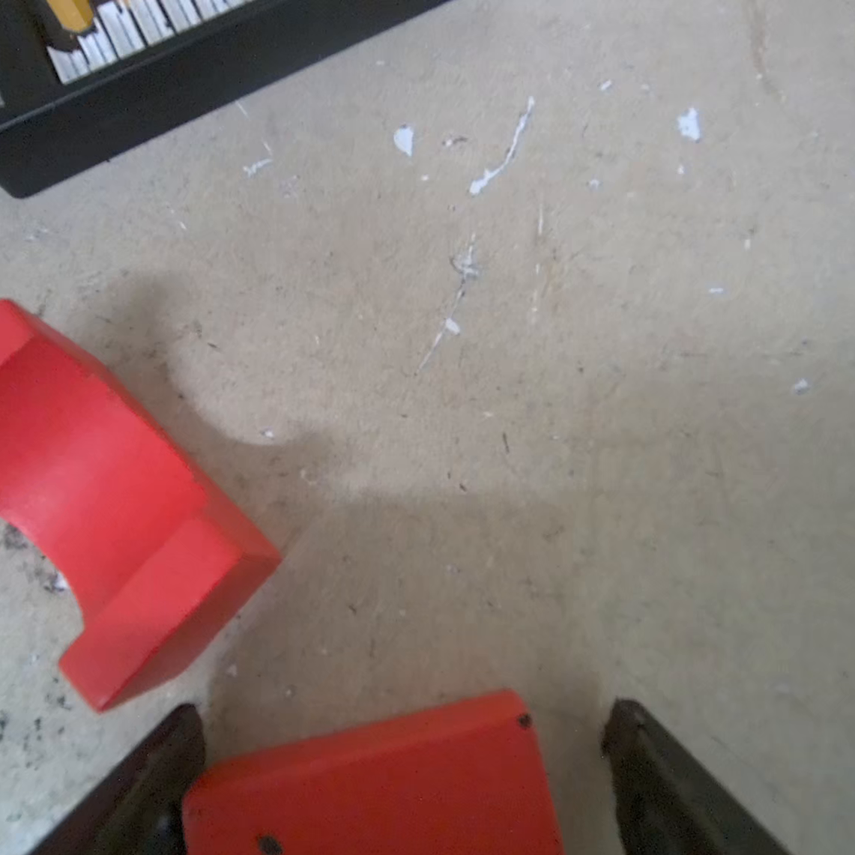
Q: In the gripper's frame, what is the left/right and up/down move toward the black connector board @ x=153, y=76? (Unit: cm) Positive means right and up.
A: (-5.6, 10.6)
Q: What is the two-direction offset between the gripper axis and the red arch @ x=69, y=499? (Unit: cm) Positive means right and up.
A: (-6.1, 3.6)
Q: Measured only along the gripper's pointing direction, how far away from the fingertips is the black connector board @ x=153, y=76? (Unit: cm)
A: 7.9
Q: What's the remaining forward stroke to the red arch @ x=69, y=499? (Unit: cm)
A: 2.0
